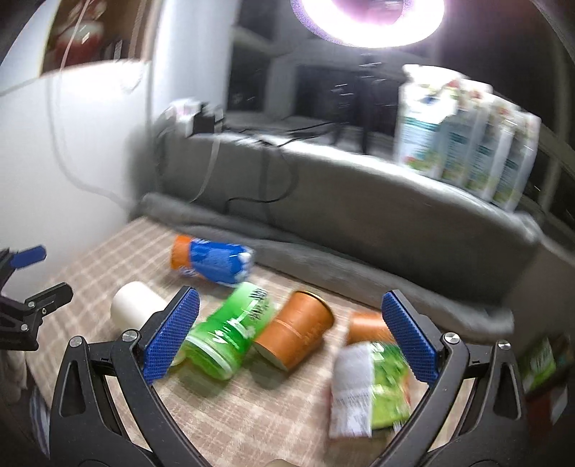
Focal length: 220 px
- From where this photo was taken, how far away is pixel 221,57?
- around 55 cm
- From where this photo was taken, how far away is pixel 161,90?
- around 43 cm
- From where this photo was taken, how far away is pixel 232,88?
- around 83 cm
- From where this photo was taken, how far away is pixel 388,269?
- around 34 cm
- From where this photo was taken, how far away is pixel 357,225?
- around 33 cm
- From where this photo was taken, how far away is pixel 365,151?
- around 37 cm
